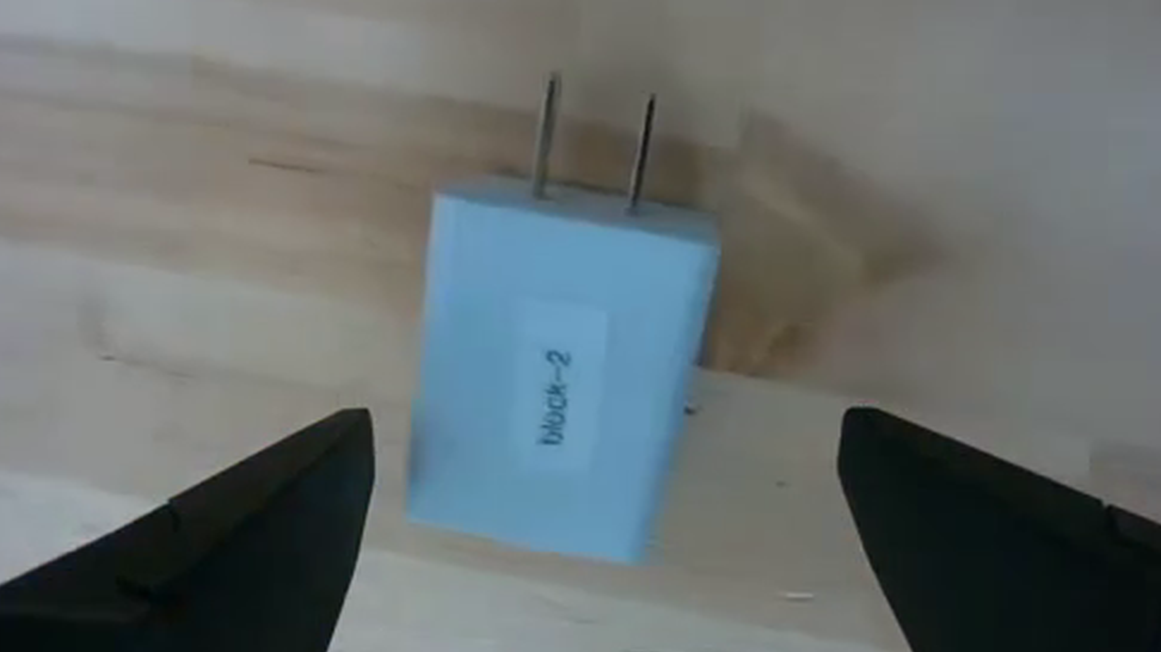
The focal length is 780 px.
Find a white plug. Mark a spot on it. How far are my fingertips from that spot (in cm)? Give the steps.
Where the fingertips would meet: at (614, 436), depth ≈ 11.0 cm
White plug: at (569, 273), depth ≈ 8.9 cm
Forward = object depth - fingertip depth = 8.9 - 11.0 = -2.1 cm
Right of the fingertips ≈ -0.7 cm
Down from the fingertips ≈ -2.2 cm
Straight-line distance = √(forward² + right² + down²) = √((-2.1)² + (-0.7)² + (-2.2)²) = 3.1 cm
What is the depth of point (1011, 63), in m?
0.10
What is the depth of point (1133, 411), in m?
0.11
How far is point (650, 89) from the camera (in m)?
0.10
